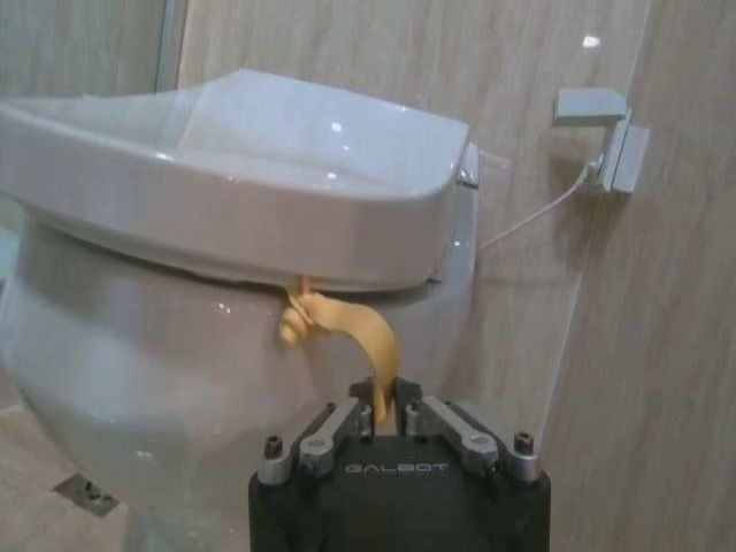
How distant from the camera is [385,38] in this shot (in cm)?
76.4

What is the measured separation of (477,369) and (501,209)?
238mm

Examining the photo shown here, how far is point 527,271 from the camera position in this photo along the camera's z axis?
708 millimetres

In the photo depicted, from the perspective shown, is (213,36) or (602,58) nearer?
(602,58)

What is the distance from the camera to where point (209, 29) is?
843 mm

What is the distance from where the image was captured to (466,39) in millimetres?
730

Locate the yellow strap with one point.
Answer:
(345, 329)

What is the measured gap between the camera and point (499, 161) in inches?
28.25

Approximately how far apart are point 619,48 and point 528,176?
225 millimetres

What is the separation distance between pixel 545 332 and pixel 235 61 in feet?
2.577

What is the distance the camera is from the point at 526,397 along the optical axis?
71.4 centimetres

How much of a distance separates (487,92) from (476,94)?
0.064ft

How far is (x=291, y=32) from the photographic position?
2.627 ft

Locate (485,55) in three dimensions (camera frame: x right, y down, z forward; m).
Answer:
(0.223, -0.329, 0.722)

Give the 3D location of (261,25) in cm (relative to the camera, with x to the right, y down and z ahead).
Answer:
(-23.9, -42.0, 81.5)

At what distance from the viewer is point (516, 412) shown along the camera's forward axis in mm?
712
